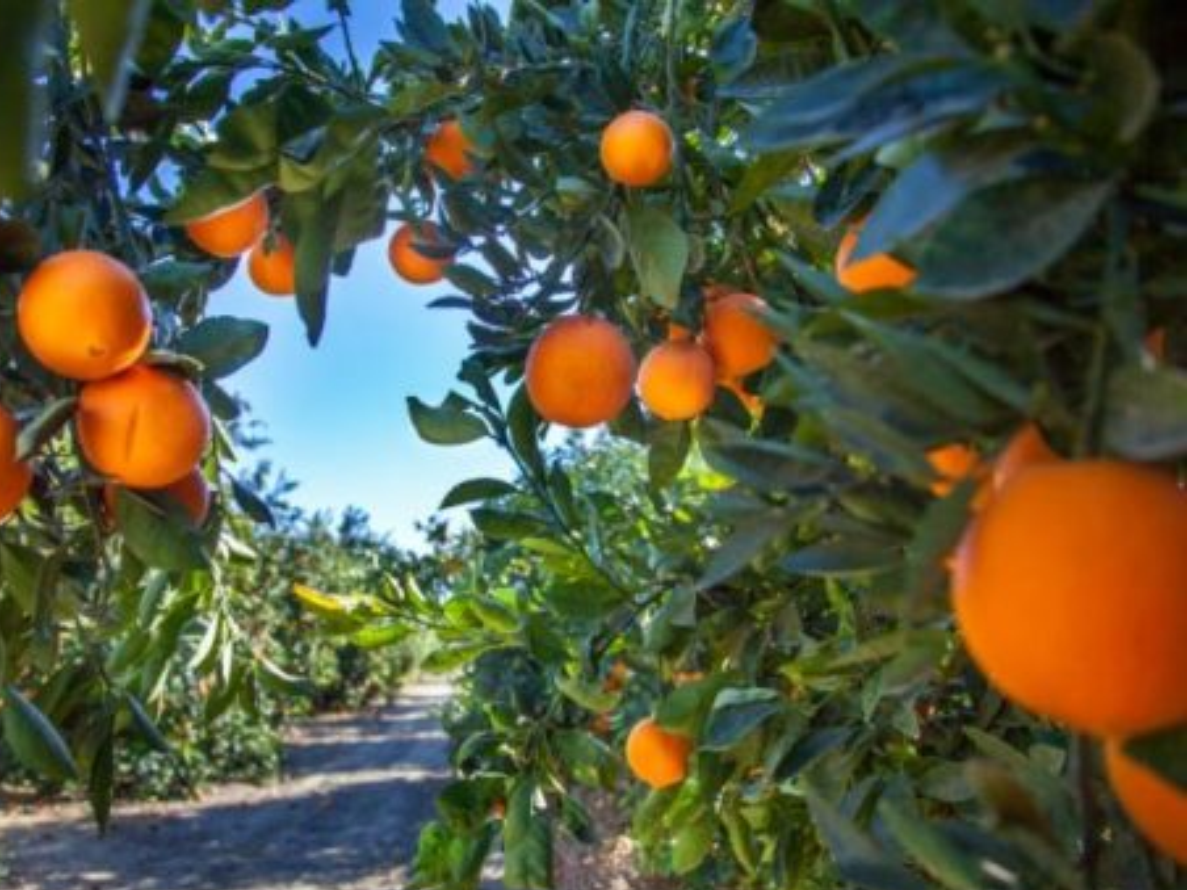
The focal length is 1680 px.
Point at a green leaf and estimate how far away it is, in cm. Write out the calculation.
Position in the image: (1007, 234)
Edge pixels: (915, 282), (1106, 185)
Apparent size = √((1106 - 915)² + (282 - 185)²) = 214 px
Physical size ≈ 8.2 cm
Distance = focal length · physical size / apparent size = 1680 · 8.2 / 214 = 64.4 cm
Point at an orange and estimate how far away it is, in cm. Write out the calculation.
Position in the image: (143, 426)
Edge pixels: (74, 416), (208, 437)
Apparent size = √((208 - 74)² + (437 - 416)²) = 136 px
Physical size ≈ 7.8 cm
Distance = focal length · physical size / apparent size = 1680 · 7.8 / 136 = 96.4 cm
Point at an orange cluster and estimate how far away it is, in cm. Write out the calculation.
Position in the image: (114, 371)
Edge pixels: (48, 258), (179, 487)
Apparent size = √((179 - 48)² + (487 - 258)²) = 264 px
Physical size ≈ 15.0 cm
Distance = focal length · physical size / apparent size = 1680 · 15.0 / 264 = 95.5 cm
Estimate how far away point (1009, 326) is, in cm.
64.6
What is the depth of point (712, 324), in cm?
129.6
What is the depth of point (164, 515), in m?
1.032
